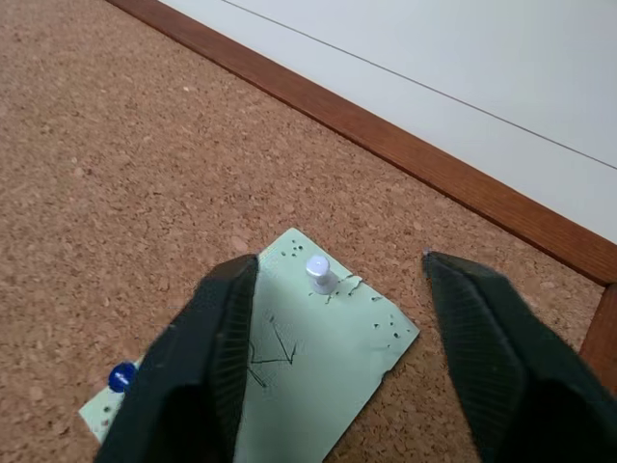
The distance from the camera to the green note near (289, 377) is 97 mm.
The white pushpin near (320, 270) sits 107 mm from the camera.
A straight line from the green note near (289, 377) to the spot at pixel (364, 314) would be 27 mm long.
In terms of distance to the camera, between the spot at pixel (219, 68) and the spot at pixel (21, 218) the larger belongs to the spot at pixel (219, 68).
